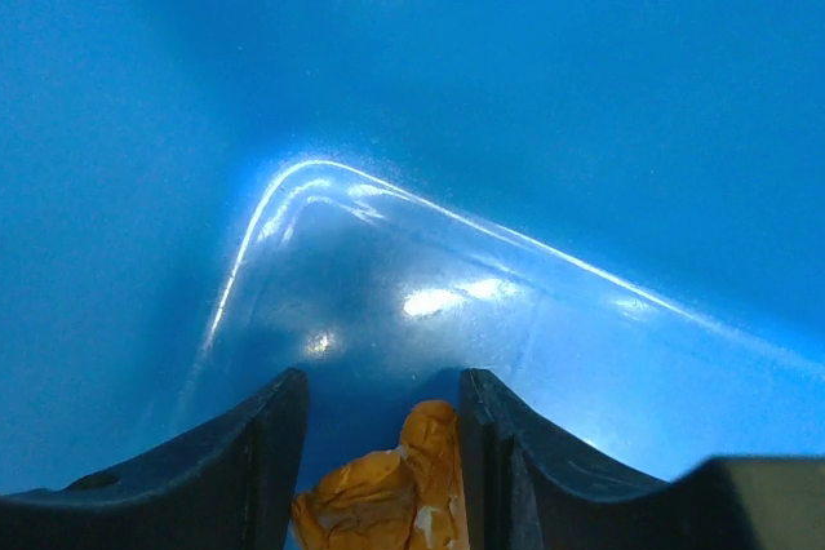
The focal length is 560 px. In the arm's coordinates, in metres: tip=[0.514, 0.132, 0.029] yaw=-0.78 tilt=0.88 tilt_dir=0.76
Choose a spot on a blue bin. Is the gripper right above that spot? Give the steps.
Blue bin: at (603, 199)
Spot straight below the gripper: (381, 376)
Offset right in the image ~ 0.054 m
Offset up in the image ~ 0.046 m
Image right, in the arm's axes = (cos(yaw), sin(yaw)) = (cos(-0.78), sin(-0.78)) = (0.711, -0.703)
Image up, in the arm's axes = (-sin(yaw), cos(yaw)) = (0.703, 0.711)
Move = offset right * image right + offset up * image up = 0.054 * (0.711, -0.703) + 0.046 * (0.703, 0.711) = (0.071, -0.005) m
New position = tip + move = (0.514, 0.132) + (0.071, -0.005) = (0.585, 0.127) m
Distance to move = sqrt(0.071**2 + (-0.005)**2) = 0.071 m
Lined up (within 0.02 m)? 0.071 >= 0.02, so no
